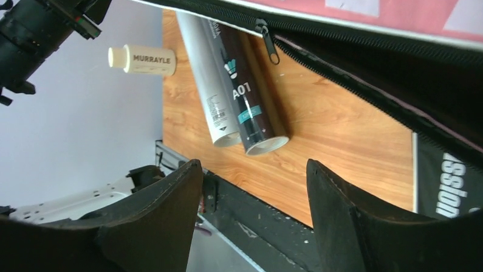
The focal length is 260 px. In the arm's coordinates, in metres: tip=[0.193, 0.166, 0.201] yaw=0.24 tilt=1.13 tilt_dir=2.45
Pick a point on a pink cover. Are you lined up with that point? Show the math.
Pink cover: at (455, 12)
Spot straight below the gripper: (397, 139)
Offset right in the picture ≈ 0.082 m
Offset up in the picture ≈ 0.071 m
Picture right, in the arm's axes = (cos(yaw), sin(yaw)) = (cos(0.24), sin(0.24)) = (0.971, 0.238)
Picture up, in the arm's axes = (-sin(yaw), cos(yaw)) = (-0.238, 0.971)
Move = offset right × picture right + offset up × picture up = 0.082 × (0.971, 0.238) + 0.071 × (-0.238, 0.971) = (0.063, 0.088) m
New position = tip + move = (0.193, 0.166) + (0.063, 0.088) = (0.256, 0.254) m
Length of the move = √(0.063² + 0.088²) = 0.108 m
Lined up (within 0.02 m)? 0.108 ≥ 0.02, so no
